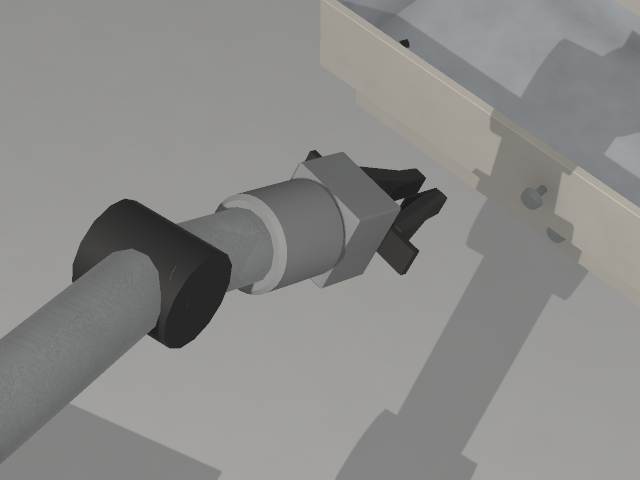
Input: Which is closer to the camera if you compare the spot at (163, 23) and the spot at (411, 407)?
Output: spot at (411, 407)
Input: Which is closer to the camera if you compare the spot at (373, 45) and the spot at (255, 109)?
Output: spot at (373, 45)
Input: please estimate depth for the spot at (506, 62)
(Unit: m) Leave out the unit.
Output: 2.11
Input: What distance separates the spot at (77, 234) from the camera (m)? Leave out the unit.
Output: 2.28
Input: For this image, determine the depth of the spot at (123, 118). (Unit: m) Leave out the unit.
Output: 2.41
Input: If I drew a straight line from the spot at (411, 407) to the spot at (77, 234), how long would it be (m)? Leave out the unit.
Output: 0.54
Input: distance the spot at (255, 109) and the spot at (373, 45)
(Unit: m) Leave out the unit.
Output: 0.47
